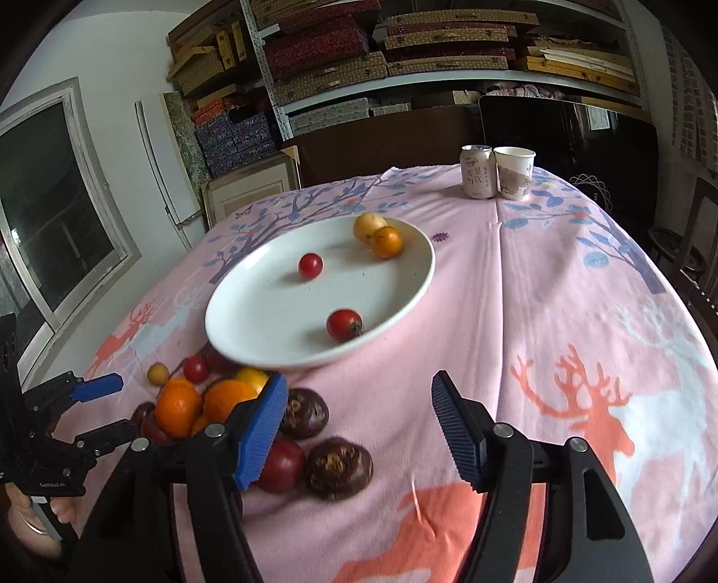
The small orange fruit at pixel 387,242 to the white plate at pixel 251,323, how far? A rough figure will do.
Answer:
about 177 millimetres
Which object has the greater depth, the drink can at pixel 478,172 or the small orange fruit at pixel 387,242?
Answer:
the drink can
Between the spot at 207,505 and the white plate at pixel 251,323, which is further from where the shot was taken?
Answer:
the white plate at pixel 251,323
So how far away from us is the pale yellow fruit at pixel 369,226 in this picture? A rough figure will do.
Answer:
about 331 millimetres
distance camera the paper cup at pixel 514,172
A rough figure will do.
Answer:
about 361 millimetres
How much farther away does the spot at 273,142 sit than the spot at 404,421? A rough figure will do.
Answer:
about 1076 millimetres
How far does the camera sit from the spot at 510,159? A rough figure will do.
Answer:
about 350 millimetres
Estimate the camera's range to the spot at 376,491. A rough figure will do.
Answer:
about 139 millimetres
